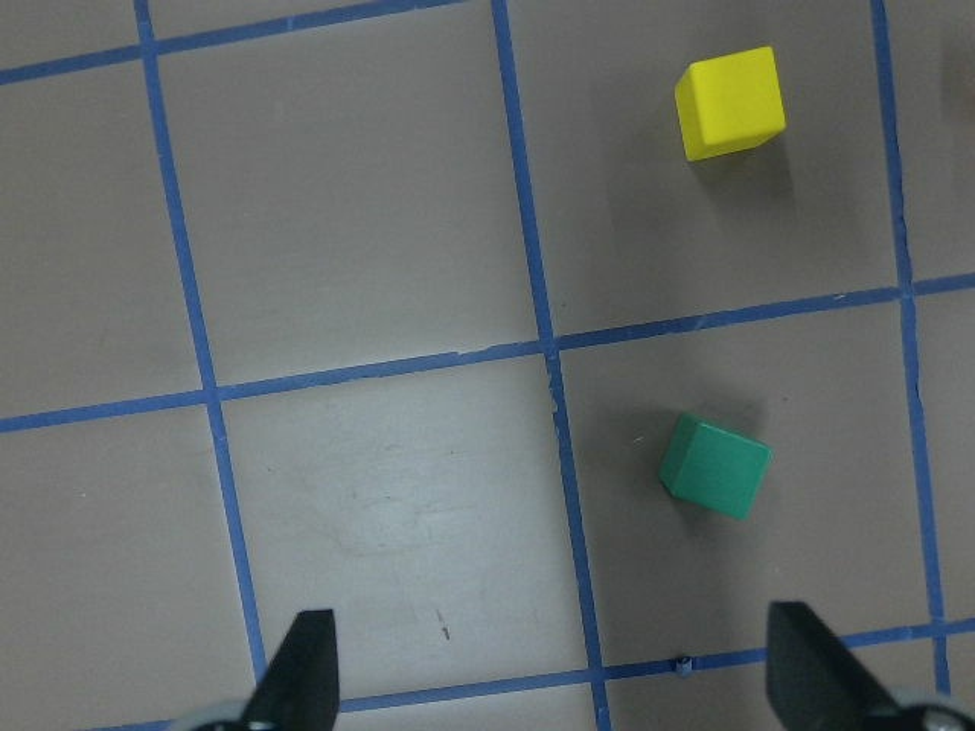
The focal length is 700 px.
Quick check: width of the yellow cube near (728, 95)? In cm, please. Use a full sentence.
To grasp the yellow cube near (728, 95), the gripper must open about 6.2 cm.

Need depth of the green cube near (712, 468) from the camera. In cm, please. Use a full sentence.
The range from the camera to the green cube near (712, 468) is 44.9 cm.

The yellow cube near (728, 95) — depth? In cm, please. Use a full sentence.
The yellow cube near (728, 95) is at a depth of 42.2 cm.

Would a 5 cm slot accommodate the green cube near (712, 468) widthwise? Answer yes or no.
No.

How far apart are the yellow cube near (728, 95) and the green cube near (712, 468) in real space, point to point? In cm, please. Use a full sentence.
As the crow flies, the yellow cube near (728, 95) to the green cube near (712, 468) is 22.9 cm.

